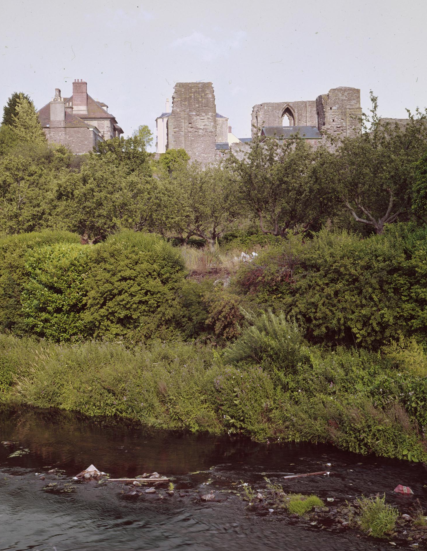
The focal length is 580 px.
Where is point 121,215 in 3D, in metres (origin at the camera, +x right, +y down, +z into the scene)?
(-3.73, -2.46, 23.17)

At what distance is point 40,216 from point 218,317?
14.5 metres

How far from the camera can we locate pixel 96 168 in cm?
2518

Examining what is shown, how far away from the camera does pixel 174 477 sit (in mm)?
9112

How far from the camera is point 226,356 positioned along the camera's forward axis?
38.6ft

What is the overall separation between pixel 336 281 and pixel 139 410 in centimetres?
502

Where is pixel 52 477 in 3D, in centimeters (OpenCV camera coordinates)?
(-257, 322, 920)

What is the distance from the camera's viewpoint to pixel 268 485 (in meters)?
8.50

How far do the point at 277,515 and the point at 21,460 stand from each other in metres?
4.86

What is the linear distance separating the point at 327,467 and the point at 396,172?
14.0 meters

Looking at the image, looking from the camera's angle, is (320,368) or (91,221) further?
(91,221)

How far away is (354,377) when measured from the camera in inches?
413

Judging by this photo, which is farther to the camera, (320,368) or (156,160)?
(156,160)

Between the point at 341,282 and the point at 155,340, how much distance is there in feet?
16.0

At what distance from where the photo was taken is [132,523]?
7.49 m

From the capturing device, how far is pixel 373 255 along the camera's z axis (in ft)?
40.4

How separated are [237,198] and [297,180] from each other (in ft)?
9.53

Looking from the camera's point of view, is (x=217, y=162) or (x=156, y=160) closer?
(x=217, y=162)

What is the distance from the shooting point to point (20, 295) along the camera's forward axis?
1733 centimetres

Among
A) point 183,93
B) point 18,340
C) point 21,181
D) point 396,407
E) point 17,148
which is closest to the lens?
point 396,407

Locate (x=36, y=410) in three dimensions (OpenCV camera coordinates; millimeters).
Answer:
(-4092, 3136, 13323)

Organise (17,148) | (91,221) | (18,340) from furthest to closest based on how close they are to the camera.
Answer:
(17,148) > (91,221) > (18,340)

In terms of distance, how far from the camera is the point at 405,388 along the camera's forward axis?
31.7ft
